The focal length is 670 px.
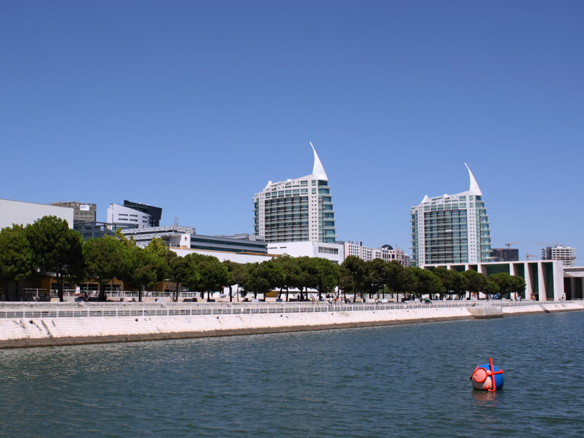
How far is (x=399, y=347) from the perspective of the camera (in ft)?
192

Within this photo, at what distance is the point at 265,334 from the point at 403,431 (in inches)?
1726

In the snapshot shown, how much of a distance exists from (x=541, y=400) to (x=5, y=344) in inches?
1431

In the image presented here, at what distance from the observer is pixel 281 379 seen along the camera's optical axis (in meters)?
39.0

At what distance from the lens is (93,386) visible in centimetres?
3453

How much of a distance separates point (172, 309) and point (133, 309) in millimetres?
4643

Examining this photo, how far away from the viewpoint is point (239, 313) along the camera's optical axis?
7066cm

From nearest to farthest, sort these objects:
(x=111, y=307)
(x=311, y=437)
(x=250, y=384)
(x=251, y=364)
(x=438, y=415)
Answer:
(x=311, y=437) < (x=438, y=415) < (x=250, y=384) < (x=251, y=364) < (x=111, y=307)

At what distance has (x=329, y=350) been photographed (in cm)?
5532

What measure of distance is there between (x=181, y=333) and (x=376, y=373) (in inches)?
966

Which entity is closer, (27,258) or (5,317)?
(5,317)

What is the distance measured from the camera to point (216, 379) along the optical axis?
37851 millimetres

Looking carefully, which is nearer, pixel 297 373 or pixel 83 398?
pixel 83 398

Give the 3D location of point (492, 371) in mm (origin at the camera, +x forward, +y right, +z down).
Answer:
(36126, 10519, 8069)

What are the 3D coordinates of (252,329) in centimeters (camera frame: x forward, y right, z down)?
(6907, -411, 1147)

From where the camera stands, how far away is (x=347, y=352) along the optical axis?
5414 centimetres

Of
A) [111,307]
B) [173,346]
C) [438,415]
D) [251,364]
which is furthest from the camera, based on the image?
[111,307]

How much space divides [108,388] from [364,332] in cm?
4535

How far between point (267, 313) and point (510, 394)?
40682 millimetres

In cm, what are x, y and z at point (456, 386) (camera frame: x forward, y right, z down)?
(3784, 908, 932)

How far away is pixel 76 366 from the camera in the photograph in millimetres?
41195

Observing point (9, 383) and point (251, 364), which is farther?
point (251, 364)

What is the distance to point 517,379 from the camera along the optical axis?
41450 millimetres
